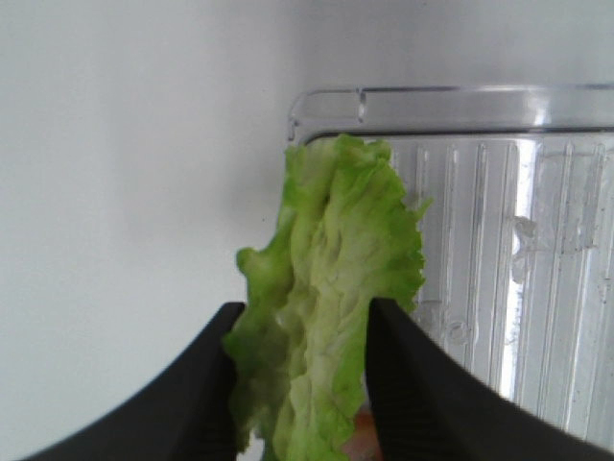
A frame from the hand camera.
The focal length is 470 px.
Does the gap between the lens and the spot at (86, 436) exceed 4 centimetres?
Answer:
yes
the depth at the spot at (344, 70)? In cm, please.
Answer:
approximately 17 centimetres
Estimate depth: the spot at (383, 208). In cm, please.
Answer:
approximately 17 centimetres
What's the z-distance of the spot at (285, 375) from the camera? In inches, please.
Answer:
approximately 4 inches
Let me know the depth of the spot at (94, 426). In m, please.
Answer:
approximately 0.07 metres
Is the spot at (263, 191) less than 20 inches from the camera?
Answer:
yes
